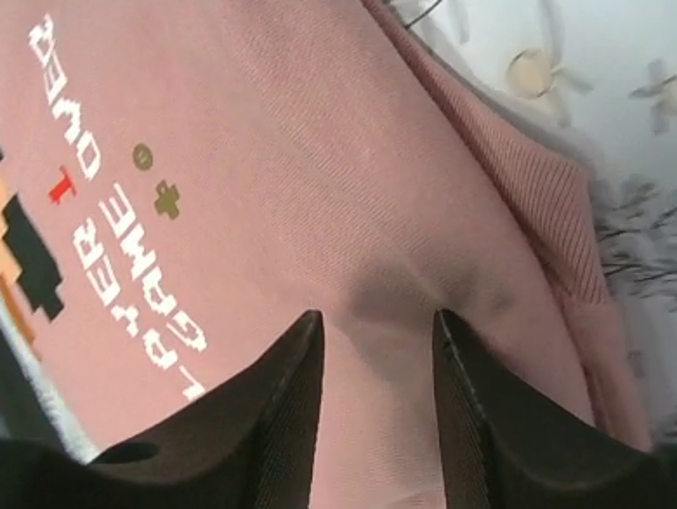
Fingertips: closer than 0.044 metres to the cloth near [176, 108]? No.
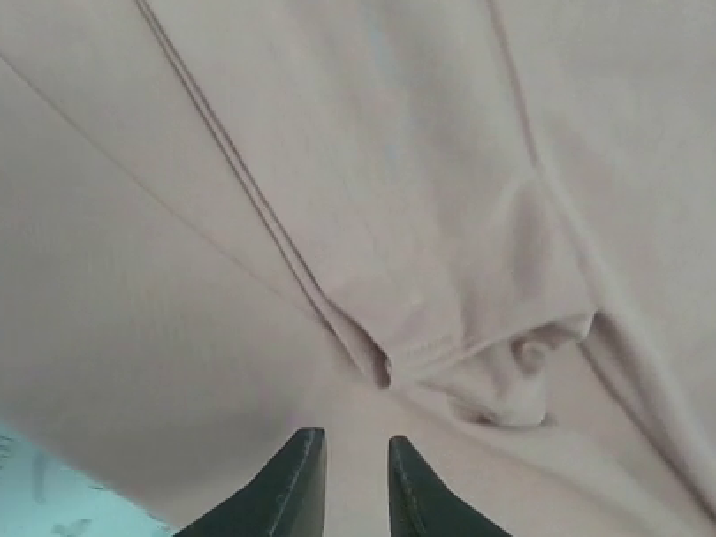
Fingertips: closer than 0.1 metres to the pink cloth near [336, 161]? Yes.
